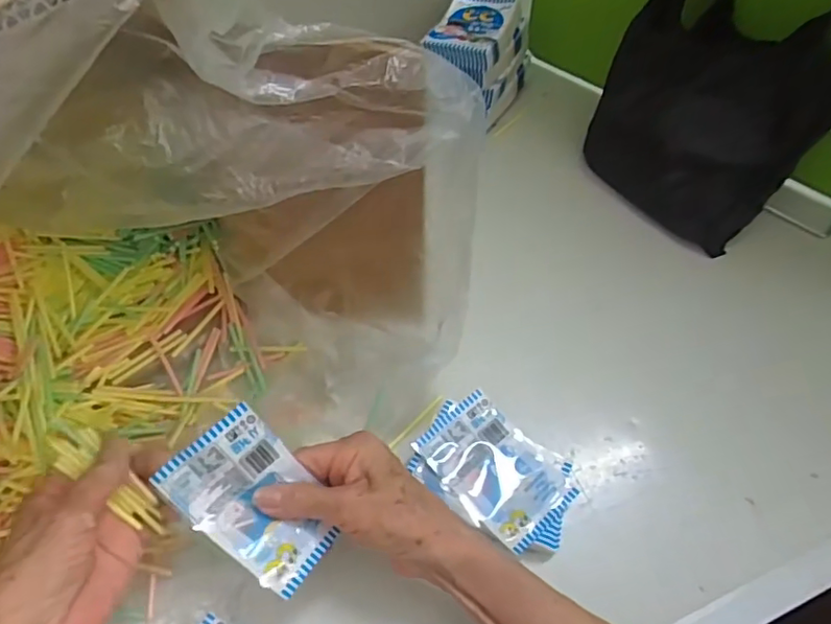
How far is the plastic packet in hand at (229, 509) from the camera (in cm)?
35.0
